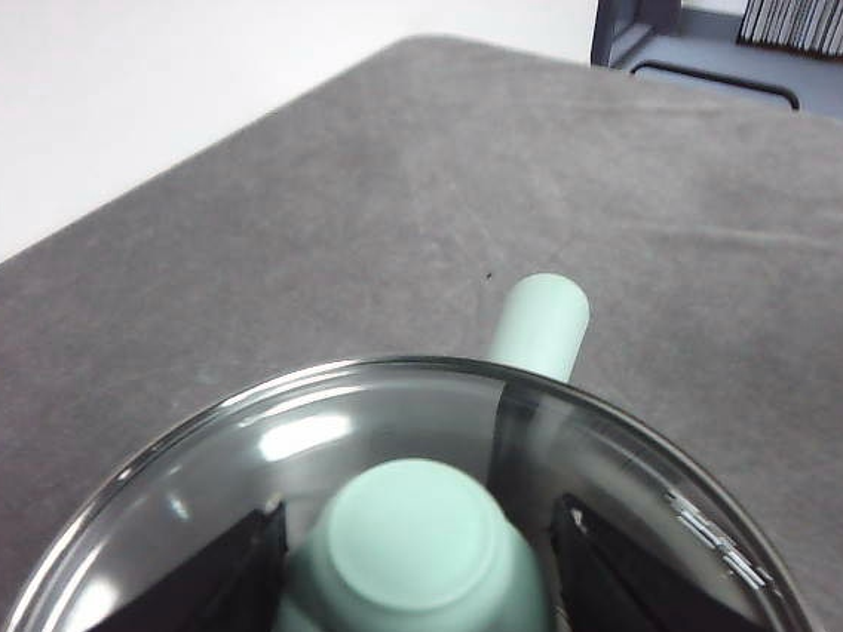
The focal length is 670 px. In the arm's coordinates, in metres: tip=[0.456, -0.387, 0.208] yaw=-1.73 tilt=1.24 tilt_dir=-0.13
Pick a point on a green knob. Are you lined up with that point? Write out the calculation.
Green knob: at (414, 580)
Where the gripper would land if lowered vertically: (424, 518)
Error right in the picture: about -0.001 m
Error up in the picture: about -0.020 m
Picture right, in the arm's axes = (cos(yaw), sin(yaw)) = (cos(-1.73), sin(-1.73)) = (-0.159, -0.987)
Picture up, in the arm's axes = (-sin(yaw), cos(yaw)) = (0.987, -0.159)
Move = error right * picture right + error up * picture up = -0.001 * (-0.159, -0.987) + (-0.020) * (0.987, -0.159) = (-0.020, 0.004) m
New position = tip + move = (0.456, -0.387) + (-0.020, 0.004) = (0.436, -0.383) m
Distance to move = sqrt((-0.020)^2 + 0.004^2) = 0.02040 m
Lined up (within 0.02 m)? 0.02040 >= 0.02, so no
